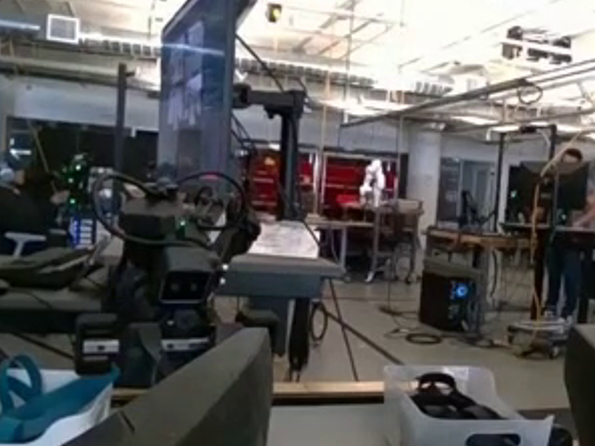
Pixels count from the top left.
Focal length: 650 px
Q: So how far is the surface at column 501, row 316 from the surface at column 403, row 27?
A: Somewhere around 232 cm.
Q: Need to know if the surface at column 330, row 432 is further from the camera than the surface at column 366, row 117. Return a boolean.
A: false
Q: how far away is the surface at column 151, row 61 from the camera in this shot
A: The camera is 522 cm from the surface at column 151, row 61.
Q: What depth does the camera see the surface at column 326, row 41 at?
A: 501 cm from the camera.
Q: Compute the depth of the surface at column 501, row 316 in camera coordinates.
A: About 491 cm.
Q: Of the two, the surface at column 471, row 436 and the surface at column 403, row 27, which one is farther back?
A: That's the surface at column 403, row 27.
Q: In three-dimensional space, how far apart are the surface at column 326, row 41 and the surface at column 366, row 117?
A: My estimate is 65 cm.
